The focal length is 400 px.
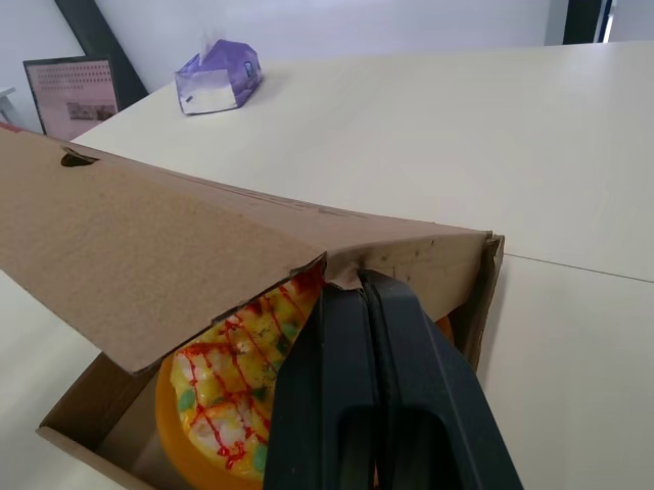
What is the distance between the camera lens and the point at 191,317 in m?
0.065

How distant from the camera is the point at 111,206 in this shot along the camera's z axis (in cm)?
9.5

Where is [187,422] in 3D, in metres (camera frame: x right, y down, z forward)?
(-0.072, 0.089, 0.204)

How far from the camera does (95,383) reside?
230 millimetres

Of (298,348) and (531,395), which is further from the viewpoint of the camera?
(531,395)

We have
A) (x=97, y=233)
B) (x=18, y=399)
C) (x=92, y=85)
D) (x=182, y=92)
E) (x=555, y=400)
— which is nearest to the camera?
(x=97, y=233)

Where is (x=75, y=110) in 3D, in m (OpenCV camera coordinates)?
(-0.616, -0.335, 0.967)

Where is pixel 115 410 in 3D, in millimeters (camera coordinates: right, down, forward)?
(-129, 99, 241)

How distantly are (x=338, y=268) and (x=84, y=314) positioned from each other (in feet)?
0.151

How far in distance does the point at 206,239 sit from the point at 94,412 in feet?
0.702

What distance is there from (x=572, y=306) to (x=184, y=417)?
8.79 inches

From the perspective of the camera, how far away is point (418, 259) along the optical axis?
0.433 ft

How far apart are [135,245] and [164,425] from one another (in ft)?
0.567

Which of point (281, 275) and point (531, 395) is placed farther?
point (531, 395)

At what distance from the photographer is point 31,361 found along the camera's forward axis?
0.299m

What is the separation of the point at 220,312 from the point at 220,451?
16.3 centimetres

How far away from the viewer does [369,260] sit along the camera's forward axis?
0.092 m

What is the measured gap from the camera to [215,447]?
19.8 centimetres

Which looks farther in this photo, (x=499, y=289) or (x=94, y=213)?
(x=499, y=289)

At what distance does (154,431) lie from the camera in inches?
9.09

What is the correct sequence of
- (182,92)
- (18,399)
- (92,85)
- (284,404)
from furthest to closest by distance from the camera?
(92,85) → (182,92) → (18,399) → (284,404)

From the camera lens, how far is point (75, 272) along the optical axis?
78mm

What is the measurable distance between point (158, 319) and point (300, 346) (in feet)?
0.079
